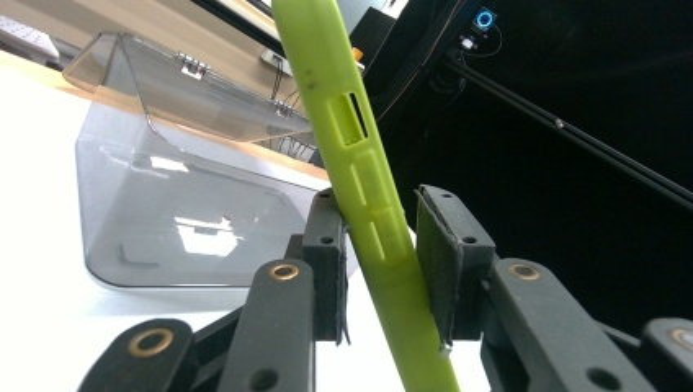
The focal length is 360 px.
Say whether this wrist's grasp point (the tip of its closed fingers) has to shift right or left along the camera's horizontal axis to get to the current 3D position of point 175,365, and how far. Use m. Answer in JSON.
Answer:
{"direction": "left", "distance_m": 0.034}

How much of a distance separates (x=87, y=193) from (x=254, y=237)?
0.364 ft

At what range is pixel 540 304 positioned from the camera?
61mm

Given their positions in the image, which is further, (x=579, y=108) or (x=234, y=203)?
(x=579, y=108)

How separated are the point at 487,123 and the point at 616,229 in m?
0.573

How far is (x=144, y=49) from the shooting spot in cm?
27.9

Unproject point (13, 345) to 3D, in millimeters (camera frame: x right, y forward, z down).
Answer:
(-145, 153, 65)

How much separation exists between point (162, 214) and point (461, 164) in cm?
136.4

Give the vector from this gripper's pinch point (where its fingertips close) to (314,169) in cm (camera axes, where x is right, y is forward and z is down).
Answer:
(-4.9, 31.5, -4.0)

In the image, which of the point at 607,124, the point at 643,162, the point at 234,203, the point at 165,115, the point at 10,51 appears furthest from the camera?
the point at 10,51

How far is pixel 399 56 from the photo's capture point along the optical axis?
1433 mm

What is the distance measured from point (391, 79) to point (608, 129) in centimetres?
79.3

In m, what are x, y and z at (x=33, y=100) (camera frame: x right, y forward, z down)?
(-0.265, 0.297, -0.081)

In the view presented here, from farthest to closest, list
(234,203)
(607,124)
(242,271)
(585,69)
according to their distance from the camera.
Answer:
(585,69)
(607,124)
(242,271)
(234,203)

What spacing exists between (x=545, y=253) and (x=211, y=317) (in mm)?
1165

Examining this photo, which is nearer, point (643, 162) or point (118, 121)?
point (118, 121)

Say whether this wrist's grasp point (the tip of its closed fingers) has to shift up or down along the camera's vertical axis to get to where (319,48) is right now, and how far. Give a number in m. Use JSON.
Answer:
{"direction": "up", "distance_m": 0.043}

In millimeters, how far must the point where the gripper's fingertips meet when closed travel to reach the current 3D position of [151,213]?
134

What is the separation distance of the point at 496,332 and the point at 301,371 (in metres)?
0.044

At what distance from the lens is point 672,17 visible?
1.003 metres

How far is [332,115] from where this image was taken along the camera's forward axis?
0.087 m

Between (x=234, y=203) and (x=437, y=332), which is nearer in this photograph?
(x=437, y=332)

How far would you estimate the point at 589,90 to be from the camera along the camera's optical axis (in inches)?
43.59

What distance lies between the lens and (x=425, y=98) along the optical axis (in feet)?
5.110

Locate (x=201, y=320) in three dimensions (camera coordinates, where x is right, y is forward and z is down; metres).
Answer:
(-0.092, 0.222, 0.079)

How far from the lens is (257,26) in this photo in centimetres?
108.4

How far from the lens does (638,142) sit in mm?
991
